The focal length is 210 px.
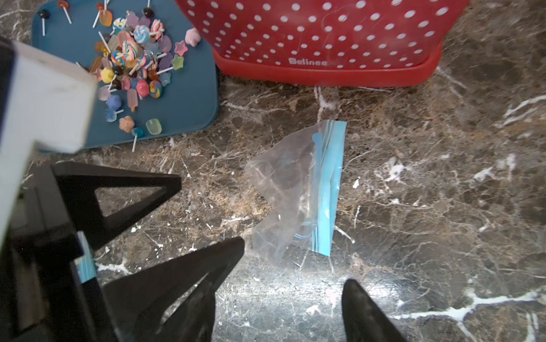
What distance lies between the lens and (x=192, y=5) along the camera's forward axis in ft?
0.632

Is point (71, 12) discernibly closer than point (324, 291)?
No

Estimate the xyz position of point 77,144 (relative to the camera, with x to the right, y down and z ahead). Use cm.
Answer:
(-7.4, -0.9, 8.2)

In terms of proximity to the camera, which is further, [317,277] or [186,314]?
[317,277]

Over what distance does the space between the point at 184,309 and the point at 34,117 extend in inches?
3.08

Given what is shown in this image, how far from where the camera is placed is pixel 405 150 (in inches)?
10.17

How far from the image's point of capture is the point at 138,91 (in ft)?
1.121

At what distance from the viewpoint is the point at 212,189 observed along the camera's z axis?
0.322m

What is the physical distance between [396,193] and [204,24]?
276 mm

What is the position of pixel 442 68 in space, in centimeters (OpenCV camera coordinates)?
(20.3, -11.5, 25.2)

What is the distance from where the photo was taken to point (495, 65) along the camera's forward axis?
238 mm

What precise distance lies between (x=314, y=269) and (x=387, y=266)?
3.47 inches

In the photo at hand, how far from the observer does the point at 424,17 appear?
0.517 ft

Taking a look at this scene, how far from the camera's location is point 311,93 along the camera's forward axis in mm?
290

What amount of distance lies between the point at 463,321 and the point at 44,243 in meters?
0.369

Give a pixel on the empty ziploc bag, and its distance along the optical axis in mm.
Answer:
(290, 192), 292 mm

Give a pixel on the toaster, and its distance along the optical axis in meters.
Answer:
[321, 29], 0.185 meters

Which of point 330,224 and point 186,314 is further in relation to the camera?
point 330,224

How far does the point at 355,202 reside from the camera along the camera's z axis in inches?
10.66

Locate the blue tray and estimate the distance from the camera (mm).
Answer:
(188, 112), 333 mm
